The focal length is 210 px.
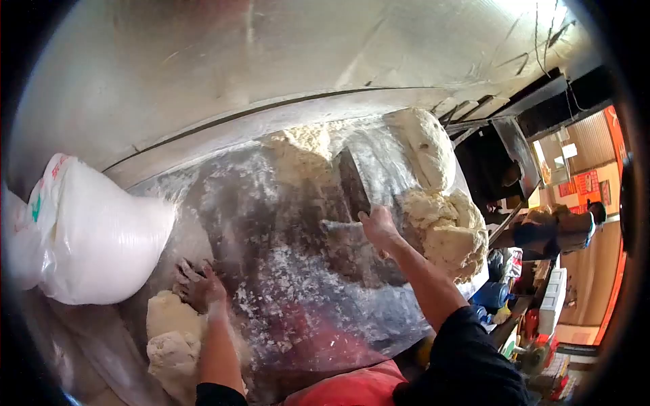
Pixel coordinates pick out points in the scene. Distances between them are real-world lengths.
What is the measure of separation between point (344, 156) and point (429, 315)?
42.2 cm

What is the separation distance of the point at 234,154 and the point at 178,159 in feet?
0.555

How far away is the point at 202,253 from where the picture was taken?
18.63 inches

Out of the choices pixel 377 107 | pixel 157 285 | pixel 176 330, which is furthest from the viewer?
pixel 377 107

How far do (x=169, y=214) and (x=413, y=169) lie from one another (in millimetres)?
755

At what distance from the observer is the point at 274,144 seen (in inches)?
21.92

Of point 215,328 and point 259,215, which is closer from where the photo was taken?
point 215,328

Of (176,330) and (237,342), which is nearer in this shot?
(176,330)

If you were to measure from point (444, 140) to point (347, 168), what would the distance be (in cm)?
40.6

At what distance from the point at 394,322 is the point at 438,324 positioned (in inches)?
10.42

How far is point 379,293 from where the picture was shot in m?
0.551

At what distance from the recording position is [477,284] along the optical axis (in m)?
0.622

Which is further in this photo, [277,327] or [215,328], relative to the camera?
[277,327]

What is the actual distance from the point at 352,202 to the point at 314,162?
0.149 m

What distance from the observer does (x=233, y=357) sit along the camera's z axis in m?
0.311

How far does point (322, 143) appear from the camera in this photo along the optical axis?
1.934ft

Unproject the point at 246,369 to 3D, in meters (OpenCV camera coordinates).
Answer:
(-0.207, 0.464, 0.428)

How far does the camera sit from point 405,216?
0.604 meters

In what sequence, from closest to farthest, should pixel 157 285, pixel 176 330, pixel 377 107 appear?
pixel 176 330, pixel 157 285, pixel 377 107

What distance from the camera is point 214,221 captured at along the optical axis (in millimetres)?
495

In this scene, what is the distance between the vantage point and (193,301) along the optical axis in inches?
16.21

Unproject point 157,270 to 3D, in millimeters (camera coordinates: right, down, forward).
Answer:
(-448, 179, 426)

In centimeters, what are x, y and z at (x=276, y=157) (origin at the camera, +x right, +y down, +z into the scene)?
(-12.0, -13.3, 55.5)
